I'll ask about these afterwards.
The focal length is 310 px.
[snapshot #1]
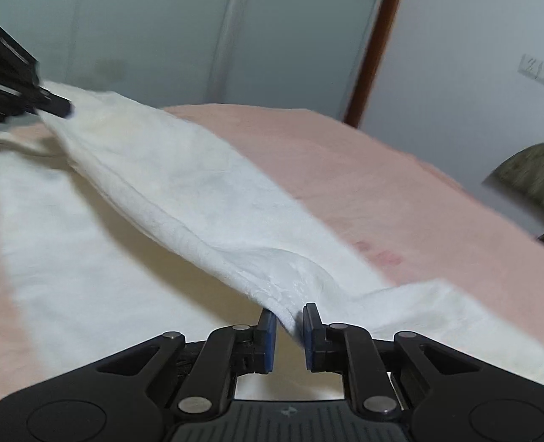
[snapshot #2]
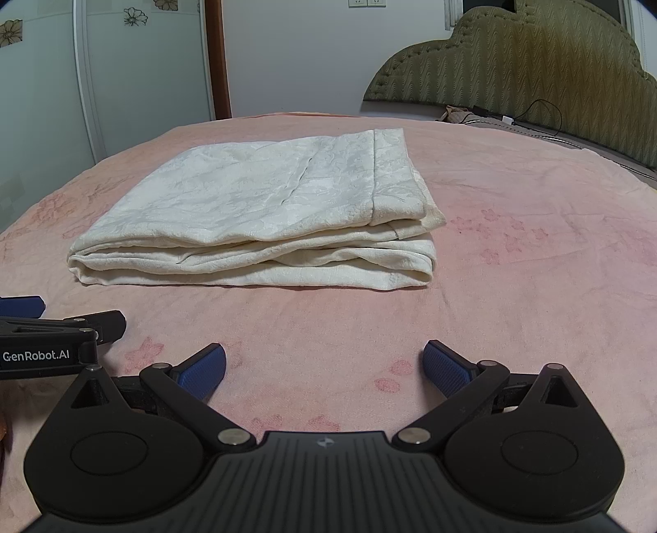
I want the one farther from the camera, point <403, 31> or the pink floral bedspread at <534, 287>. Point <403, 31>
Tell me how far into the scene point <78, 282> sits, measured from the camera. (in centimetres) 19.8 centimeters
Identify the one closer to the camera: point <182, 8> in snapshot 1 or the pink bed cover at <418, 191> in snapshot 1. The pink bed cover at <418, 191> in snapshot 1
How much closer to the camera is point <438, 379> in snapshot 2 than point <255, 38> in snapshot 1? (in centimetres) 85.4 centimeters
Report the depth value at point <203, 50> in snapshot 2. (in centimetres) 113.9 centimeters
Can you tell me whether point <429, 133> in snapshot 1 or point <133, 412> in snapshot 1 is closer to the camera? Point <133, 412> in snapshot 1
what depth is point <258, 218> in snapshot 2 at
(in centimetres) 19.2 centimeters
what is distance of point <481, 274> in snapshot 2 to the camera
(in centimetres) 18.9 centimeters
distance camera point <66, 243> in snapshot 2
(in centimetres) 24.6 centimeters
